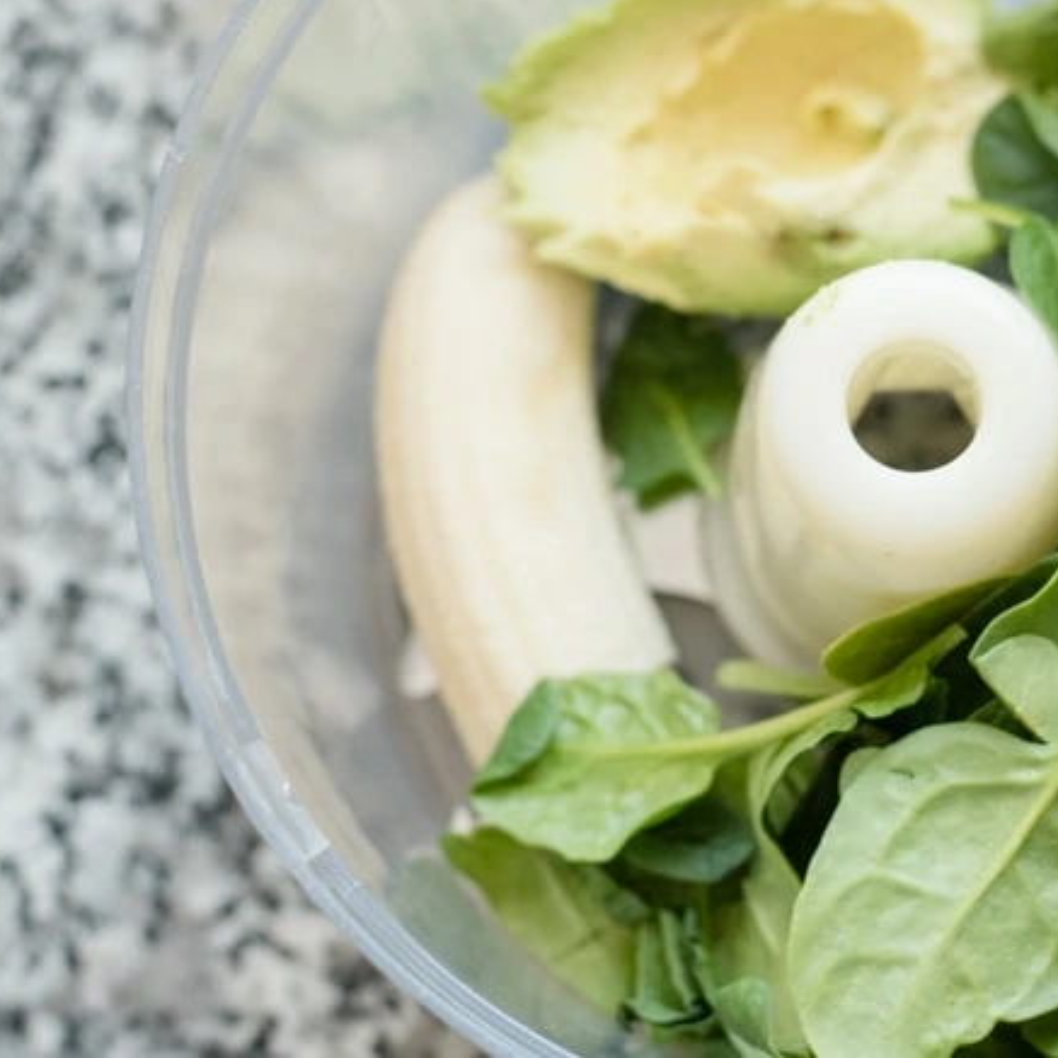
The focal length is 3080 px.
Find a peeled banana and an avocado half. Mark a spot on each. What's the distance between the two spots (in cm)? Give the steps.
Peeled banana: pixel (499, 473), depth ≈ 42.8 cm
Avocado half: pixel (756, 117), depth ≈ 44.0 cm
Gap in the image plane ≈ 6.2 cm
Depth gap = 44.0 - 42.8 = 1.2 cm
Straight-line distance = √(gap in the image plane² + depth gap²) = √(6.2² + 1.2²) = 6.3 cm
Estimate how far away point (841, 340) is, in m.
0.40
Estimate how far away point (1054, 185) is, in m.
0.43
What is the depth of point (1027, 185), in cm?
43.2
